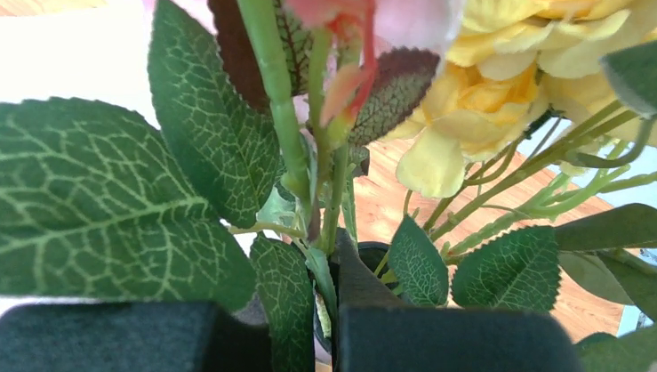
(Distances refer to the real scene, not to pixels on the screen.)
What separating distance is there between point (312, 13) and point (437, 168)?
3.59 inches

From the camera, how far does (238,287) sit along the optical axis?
63 millimetres

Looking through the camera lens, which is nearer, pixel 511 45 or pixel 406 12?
pixel 406 12

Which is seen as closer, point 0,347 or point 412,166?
point 0,347

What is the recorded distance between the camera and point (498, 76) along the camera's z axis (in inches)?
4.19

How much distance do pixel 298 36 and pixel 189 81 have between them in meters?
0.021

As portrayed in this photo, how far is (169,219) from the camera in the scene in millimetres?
60

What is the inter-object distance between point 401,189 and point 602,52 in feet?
1.225

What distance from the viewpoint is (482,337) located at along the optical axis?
0.103 feet

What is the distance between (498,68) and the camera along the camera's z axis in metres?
0.105

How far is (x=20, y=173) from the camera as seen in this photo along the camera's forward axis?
45 mm

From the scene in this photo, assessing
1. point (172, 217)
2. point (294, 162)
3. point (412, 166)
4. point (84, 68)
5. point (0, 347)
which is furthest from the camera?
point (84, 68)

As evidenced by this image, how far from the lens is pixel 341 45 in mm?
70

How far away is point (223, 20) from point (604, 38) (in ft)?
0.290

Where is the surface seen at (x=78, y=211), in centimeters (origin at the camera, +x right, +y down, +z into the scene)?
(-3.1, 0.3, 4.8)

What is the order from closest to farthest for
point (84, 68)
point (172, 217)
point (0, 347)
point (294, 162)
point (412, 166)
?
point (0, 347) < point (172, 217) < point (294, 162) < point (412, 166) < point (84, 68)

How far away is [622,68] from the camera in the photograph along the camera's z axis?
7.3 cm

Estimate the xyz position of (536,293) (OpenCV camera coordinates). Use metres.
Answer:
(0.068, 0.035, 0.121)

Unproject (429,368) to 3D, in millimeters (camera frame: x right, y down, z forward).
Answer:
(8, 15, 30)

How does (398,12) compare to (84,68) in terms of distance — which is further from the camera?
(84,68)

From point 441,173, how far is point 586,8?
0.069m

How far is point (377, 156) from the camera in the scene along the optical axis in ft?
1.555

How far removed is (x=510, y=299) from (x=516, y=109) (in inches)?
2.42
